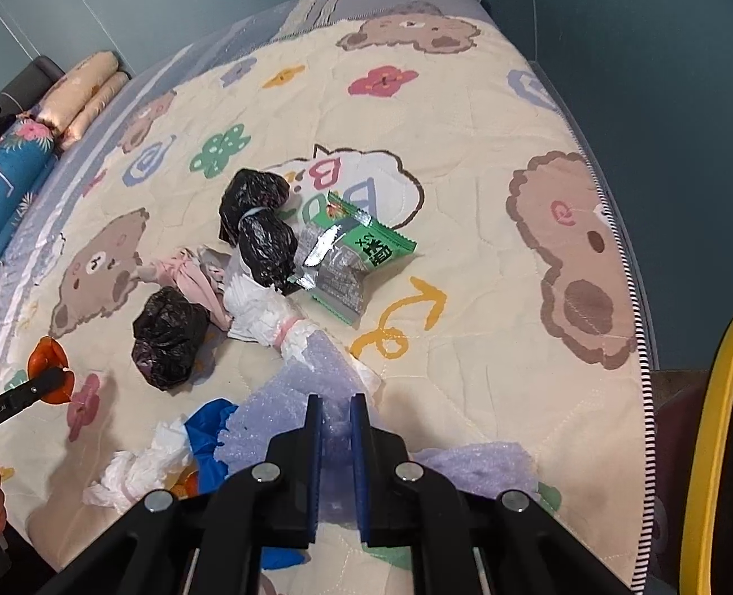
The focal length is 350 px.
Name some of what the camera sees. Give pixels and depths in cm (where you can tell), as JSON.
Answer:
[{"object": "green wrapper", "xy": [362, 249], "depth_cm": 22.5}, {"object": "pale purple foam sheet", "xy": [289, 401], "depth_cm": 13.1}, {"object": "yellow-rimmed bin", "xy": [729, 458]}]

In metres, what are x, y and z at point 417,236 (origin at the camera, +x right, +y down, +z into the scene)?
(0.038, -0.045, 0.252)

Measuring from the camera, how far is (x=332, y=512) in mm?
114

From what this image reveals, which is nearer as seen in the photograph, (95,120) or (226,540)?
(226,540)

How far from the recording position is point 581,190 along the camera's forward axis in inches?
9.31

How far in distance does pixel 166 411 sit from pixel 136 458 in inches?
1.98

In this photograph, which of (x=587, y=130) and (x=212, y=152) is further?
(x=587, y=130)

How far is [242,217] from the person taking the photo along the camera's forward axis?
27.1cm

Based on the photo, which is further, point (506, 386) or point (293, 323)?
point (293, 323)

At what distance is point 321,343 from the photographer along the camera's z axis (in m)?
0.158

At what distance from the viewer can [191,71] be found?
86.6 centimetres

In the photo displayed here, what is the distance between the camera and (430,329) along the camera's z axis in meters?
0.214

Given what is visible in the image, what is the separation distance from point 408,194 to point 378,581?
0.271 metres

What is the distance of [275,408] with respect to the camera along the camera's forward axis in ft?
0.428

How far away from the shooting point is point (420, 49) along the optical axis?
383 millimetres

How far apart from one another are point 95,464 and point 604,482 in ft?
1.335

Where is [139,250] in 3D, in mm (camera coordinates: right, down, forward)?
(-276, -62, 358)

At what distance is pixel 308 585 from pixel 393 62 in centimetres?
53.7
